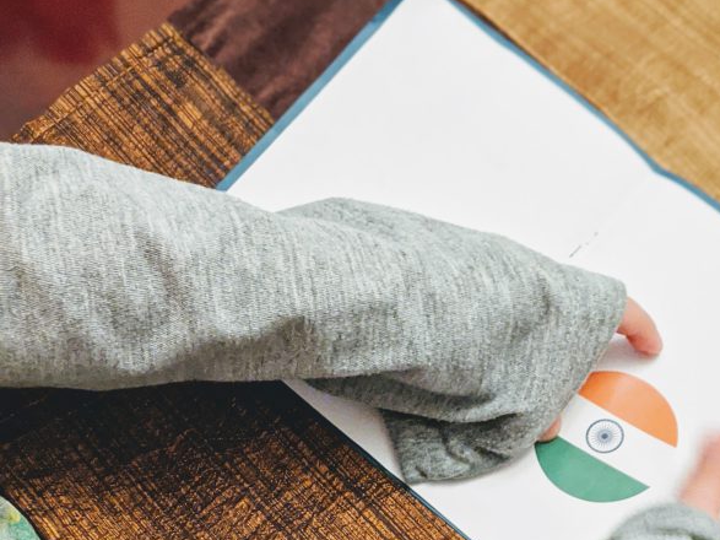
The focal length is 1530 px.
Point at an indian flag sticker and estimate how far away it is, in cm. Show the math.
Location: (612, 439)
Edge pixels: (559, 489), (661, 394)
Size in the image = sqrt((661 - 559)**2 + (489 - 394)**2) = 139 px
Physical size ~ 5.5 cm
Distance from the camera = focal length * physical size / size in the image = 1530 * 5.5 / 139 = 60.5 cm
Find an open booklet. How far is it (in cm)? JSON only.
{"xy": [605, 221], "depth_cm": 64.0}
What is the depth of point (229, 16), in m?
0.665
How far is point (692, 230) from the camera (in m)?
0.635
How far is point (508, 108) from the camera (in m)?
0.654
